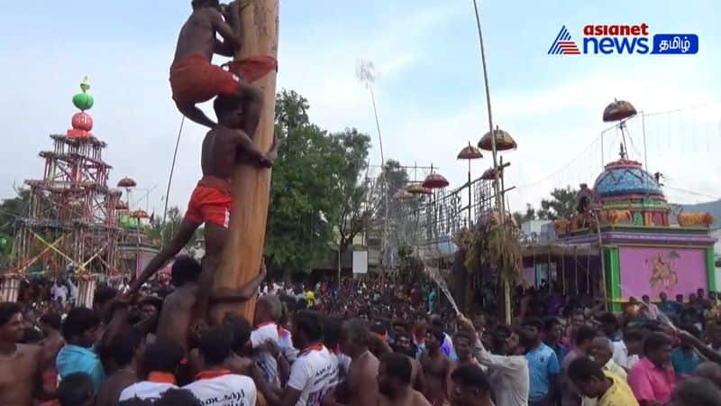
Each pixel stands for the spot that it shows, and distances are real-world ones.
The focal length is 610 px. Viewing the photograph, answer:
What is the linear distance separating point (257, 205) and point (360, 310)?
10082 mm

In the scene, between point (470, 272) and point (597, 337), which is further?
point (470, 272)

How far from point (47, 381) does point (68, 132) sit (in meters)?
35.5

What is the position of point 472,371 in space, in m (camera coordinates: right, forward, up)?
(0.65, 3.54, -0.98)

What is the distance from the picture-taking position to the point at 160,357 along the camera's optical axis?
3186mm

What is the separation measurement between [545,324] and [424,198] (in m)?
25.4

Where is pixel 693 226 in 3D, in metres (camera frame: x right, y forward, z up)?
(9.86, 17.97, -0.71)

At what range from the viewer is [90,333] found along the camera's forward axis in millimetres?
4203

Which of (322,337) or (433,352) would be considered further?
(433,352)

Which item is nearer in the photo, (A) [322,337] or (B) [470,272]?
(A) [322,337]

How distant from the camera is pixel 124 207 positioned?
137 feet

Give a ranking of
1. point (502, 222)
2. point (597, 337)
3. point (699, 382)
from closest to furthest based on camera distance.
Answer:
point (699, 382)
point (597, 337)
point (502, 222)

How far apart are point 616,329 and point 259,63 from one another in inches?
234

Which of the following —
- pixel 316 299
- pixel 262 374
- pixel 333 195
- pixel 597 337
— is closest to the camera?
pixel 262 374

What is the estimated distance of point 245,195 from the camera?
403cm

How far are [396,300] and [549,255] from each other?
16.4 ft

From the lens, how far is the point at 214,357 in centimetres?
325

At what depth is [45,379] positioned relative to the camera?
14.3 feet

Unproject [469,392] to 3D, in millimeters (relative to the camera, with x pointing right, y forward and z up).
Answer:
(624, 3486, -1090)

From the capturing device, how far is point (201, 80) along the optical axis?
3848 millimetres

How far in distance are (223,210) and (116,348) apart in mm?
1058

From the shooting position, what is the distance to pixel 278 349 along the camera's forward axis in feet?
16.3

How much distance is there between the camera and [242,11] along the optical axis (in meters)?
4.19
